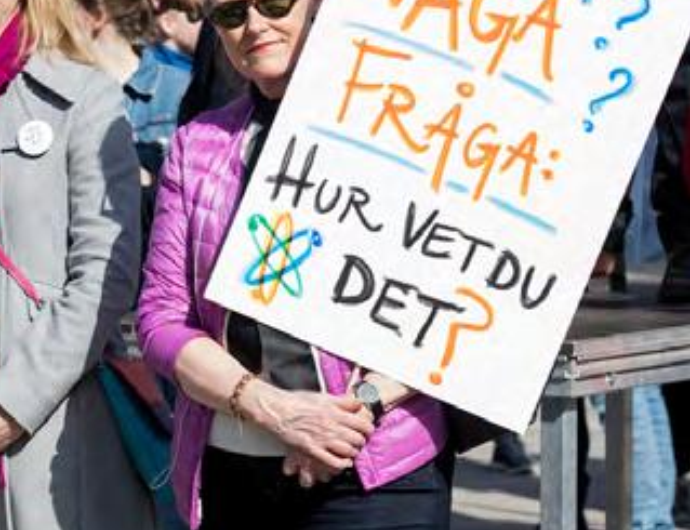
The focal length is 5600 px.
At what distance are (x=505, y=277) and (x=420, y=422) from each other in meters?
0.37

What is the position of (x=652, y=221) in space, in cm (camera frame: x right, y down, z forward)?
(71, -10, 1293)

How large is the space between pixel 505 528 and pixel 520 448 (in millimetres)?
2874

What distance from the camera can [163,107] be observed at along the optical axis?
555 inches

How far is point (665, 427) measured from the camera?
17974mm

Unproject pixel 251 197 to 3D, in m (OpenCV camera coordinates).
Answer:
(-0.15, -0.11, 9.08)

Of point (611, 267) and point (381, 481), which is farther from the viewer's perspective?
point (611, 267)

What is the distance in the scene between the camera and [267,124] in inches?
376

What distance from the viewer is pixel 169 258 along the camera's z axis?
9631mm

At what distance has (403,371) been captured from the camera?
8992 mm

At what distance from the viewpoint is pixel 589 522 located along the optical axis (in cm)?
2056

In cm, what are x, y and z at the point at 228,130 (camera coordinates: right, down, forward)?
(-20, -23, 957)

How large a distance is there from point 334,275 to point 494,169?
0.31 m

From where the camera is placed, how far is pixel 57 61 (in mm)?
10274

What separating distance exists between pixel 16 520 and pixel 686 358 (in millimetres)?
1411

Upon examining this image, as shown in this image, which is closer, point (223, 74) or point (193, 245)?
point (193, 245)

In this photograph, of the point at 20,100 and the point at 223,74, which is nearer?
the point at 20,100

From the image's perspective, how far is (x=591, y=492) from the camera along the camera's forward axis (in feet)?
72.0

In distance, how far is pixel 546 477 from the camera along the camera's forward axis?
9.84 metres

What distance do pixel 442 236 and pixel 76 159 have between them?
1204 mm

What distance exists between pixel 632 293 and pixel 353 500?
347 centimetres
